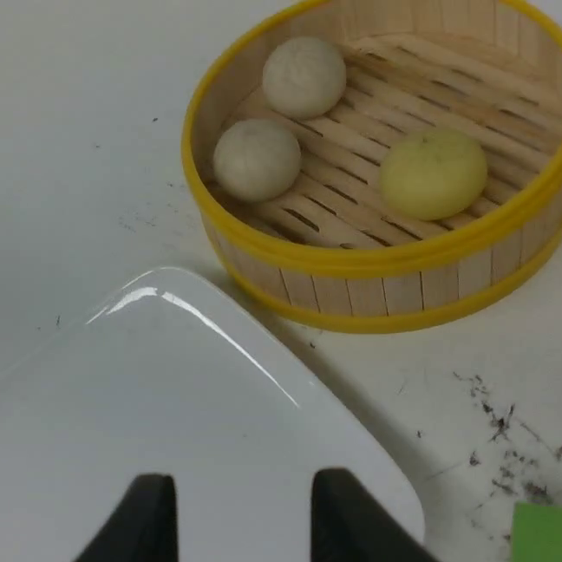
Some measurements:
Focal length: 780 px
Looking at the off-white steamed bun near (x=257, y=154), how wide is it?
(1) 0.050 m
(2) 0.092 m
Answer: (1)
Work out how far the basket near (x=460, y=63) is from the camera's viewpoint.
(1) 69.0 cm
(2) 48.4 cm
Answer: (2)
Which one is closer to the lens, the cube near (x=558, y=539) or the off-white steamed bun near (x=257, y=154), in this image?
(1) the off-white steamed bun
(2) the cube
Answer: (2)
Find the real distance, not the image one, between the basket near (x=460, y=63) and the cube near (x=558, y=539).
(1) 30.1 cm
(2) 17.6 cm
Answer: (1)
